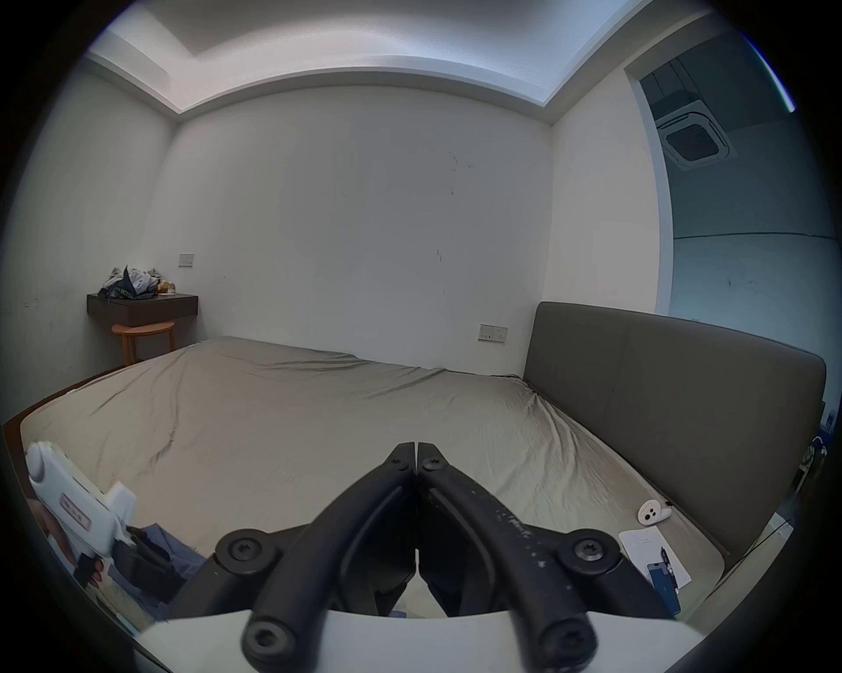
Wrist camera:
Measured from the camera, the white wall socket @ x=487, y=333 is 1457 mm away.
